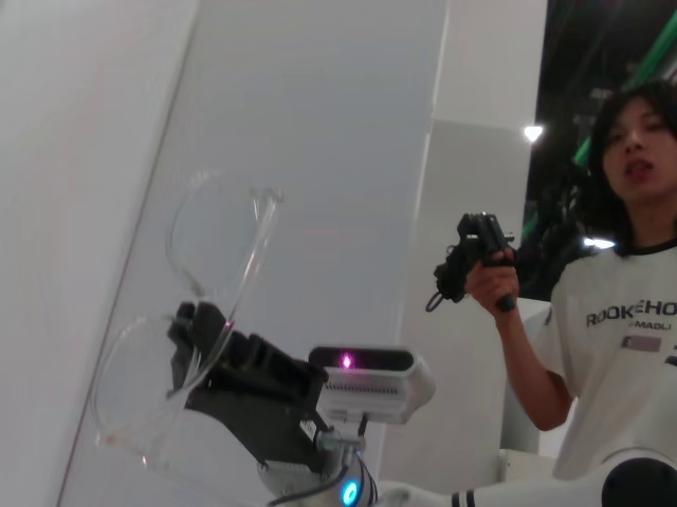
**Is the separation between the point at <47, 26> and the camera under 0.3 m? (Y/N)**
N

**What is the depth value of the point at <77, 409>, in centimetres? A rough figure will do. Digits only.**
84

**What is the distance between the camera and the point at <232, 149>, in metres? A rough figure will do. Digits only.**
0.95

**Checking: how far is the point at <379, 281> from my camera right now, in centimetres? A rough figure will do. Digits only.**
90

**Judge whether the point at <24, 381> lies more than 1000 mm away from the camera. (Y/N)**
N

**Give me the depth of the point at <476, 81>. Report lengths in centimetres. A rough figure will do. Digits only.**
221

